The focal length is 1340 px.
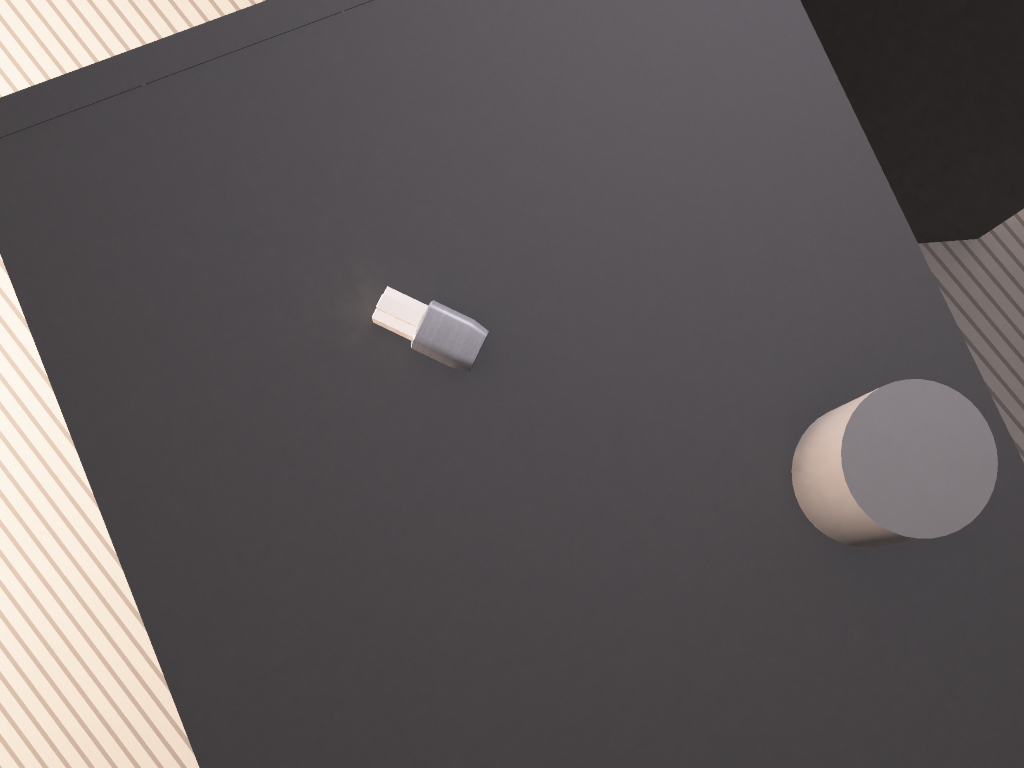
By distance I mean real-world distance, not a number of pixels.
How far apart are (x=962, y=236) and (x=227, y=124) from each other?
794 millimetres

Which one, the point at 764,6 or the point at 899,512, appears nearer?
the point at 899,512

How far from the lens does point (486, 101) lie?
0.46 metres

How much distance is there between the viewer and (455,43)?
1.512 feet

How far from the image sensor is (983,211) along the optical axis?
3.352 ft

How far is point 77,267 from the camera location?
439 millimetres

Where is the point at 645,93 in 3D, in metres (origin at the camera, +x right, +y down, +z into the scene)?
(0.046, -0.100, 0.463)

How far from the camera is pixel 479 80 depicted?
459 mm

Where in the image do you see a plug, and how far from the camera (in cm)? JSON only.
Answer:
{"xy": [432, 329], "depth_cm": 43.1}

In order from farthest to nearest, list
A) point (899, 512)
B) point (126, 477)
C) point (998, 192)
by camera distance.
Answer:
point (998, 192)
point (126, 477)
point (899, 512)

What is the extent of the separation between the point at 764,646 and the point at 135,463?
21.1cm

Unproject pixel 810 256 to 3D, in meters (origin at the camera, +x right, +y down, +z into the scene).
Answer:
(0.102, -0.043, 0.457)

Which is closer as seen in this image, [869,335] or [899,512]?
[899,512]

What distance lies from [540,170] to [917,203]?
1.972ft

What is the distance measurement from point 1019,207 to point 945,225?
5.7 cm

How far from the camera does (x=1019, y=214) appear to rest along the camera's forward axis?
44.03 inches

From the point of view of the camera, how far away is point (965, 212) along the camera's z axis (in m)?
1.02

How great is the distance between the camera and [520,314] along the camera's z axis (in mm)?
447
